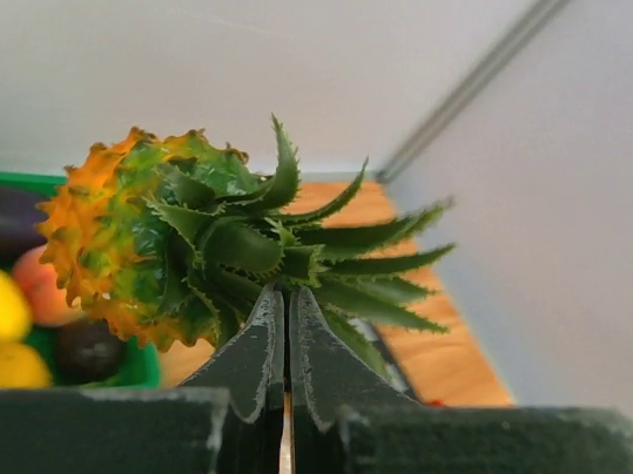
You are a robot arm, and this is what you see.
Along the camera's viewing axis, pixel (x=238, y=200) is 16.4 centimeters out.
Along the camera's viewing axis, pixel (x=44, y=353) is 45.4 centimeters out.
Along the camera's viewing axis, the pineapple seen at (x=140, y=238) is 17.0 centimeters out.
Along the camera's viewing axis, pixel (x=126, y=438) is 3.2 centimeters out.
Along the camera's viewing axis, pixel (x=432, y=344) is 77.9 centimeters out.
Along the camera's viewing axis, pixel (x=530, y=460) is 3.3 centimeters out.
